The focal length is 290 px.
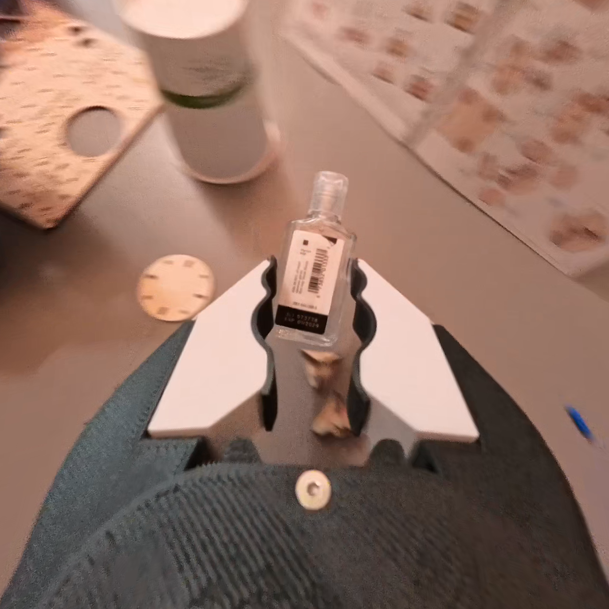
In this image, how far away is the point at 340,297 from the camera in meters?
0.144

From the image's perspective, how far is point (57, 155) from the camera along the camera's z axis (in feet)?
0.808

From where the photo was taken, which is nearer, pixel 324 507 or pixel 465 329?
pixel 324 507

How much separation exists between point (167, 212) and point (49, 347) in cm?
13.1

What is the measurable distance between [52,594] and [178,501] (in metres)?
0.017

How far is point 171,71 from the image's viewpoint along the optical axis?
16.3 cm

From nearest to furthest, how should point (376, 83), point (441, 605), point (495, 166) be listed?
point (441, 605), point (495, 166), point (376, 83)

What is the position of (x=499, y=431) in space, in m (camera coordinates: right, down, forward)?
(0.042, 0.027, 0.063)

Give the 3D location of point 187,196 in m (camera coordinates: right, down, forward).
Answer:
(-0.098, -0.093, 0.248)

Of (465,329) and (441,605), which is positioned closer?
(441,605)

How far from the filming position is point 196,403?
0.071 metres

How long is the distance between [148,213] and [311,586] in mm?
265

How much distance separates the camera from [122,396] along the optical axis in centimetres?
7.3

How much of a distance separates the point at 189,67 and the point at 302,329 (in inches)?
6.28

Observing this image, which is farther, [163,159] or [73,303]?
[163,159]

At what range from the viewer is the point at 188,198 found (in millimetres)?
247

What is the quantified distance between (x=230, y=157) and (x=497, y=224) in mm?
238

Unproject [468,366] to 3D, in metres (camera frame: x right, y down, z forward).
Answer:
(0.044, 0.016, 0.078)

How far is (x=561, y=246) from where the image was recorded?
233mm

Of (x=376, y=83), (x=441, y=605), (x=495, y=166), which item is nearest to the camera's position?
(x=441, y=605)

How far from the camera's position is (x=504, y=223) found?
0.815ft

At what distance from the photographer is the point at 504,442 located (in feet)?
0.201

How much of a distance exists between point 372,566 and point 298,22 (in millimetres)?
384
